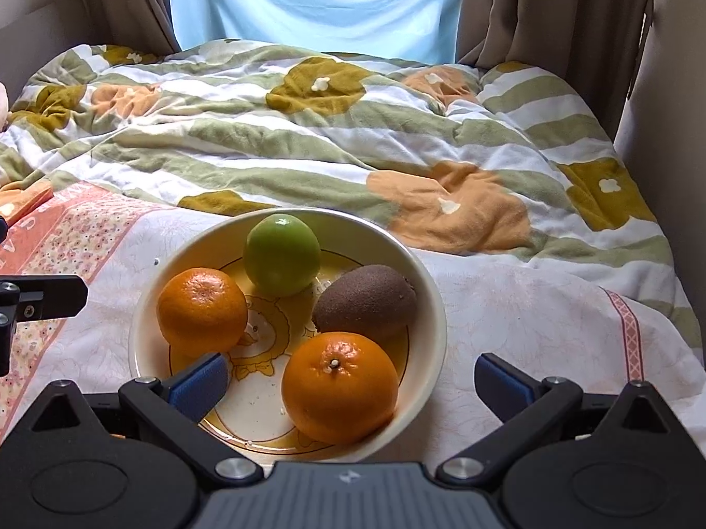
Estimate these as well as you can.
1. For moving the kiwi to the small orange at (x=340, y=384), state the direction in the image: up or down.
down
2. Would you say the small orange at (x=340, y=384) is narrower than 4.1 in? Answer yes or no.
Yes.
